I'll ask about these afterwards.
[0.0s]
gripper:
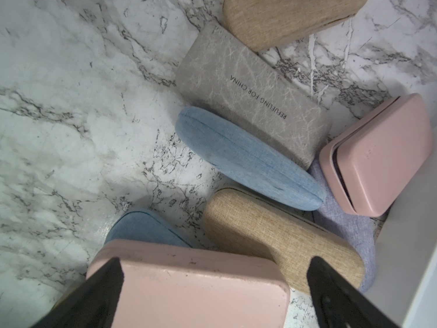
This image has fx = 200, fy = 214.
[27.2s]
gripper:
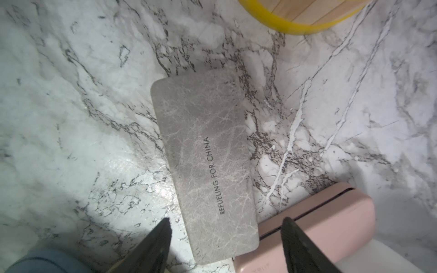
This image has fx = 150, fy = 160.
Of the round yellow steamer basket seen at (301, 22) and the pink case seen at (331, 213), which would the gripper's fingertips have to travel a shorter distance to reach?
pink case

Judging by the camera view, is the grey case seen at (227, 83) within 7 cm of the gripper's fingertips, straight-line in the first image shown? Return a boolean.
false

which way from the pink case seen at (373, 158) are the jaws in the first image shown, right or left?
left

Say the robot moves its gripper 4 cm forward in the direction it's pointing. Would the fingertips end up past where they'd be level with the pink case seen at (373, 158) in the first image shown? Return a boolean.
false

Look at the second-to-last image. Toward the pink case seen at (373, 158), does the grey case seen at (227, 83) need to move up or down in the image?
down

